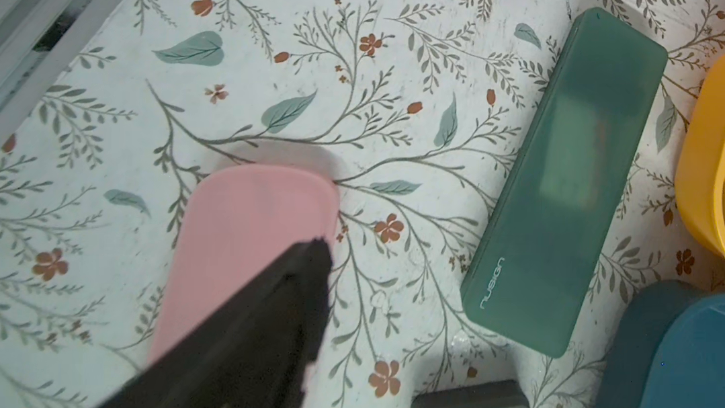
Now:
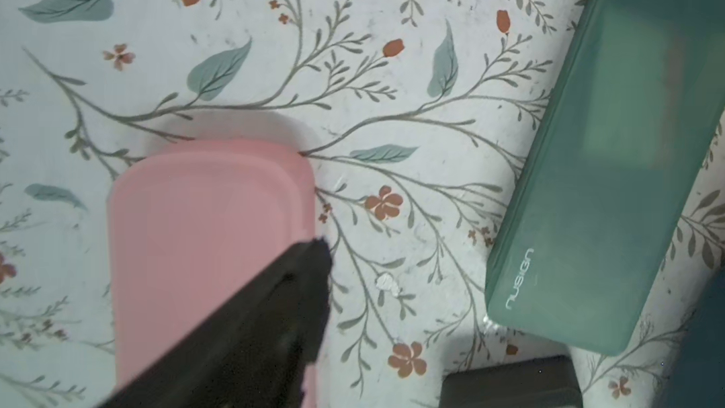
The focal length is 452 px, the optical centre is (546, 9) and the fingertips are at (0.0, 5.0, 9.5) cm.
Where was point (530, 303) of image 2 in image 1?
[497, 308]
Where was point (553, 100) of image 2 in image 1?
[521, 154]
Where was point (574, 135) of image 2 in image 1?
[534, 180]
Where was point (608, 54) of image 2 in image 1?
[559, 124]
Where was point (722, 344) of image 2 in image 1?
[636, 369]
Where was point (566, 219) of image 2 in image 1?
[526, 242]
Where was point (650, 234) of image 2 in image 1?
[584, 259]
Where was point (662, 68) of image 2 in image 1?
[593, 136]
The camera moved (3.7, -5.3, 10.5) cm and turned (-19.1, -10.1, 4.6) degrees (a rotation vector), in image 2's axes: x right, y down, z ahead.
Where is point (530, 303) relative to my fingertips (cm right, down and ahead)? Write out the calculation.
Match in image 1: (497, 308)
Lens distortion: small
Without the rotation = (497, 308) rotated by (19.1, 10.1, -4.6) degrees = (594, 124)
Disparity in y = 124 - 303 = -179 px
Pixels from centre = 124 - 9 = 115 px
Depth = (focal length × move down - pixels from centre × move ahead) / disparity = (452 × (-5.3) - 115 × 10.5) / (-179) = (-2395.6 - 1207.5) / (-179) = -3603.1 / (-179) = 20.1 cm
Right of the camera ≈ -0.7 cm
Down from the camera ≈ 12.2 cm
From the fingertips = (right, down, depth) - fingertips = (-0.7, 12.2, 20.1) - (0.0, 5.0, 9.5) = (-0.7, 7.2, 10.6) cm
Would closing now pinch that exact spot? no
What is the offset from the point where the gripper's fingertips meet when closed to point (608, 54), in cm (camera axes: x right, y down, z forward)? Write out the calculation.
Match in image 1: (559, 124)
Lens distortion: small, but non-square pixels can throw off triangulation
Estimated depth ≈ 19.3 cm
Right of the camera = (x - centre x) × depth / focal length = (608 - 546) × 19.3 / 452 = 2.6 cm
Down from the camera = (y - centre y) × depth / focal length = (54 - 9) × 19.3 / 452 = 1.9 cm
From the fingertips = (right, down, depth) - fingertips = (2.6, 1.9, 19.3) - (0.0, 5.0, 9.5) = (2.6, -3.1, 9.8) cm
Would closing now pinch that exact spot? no
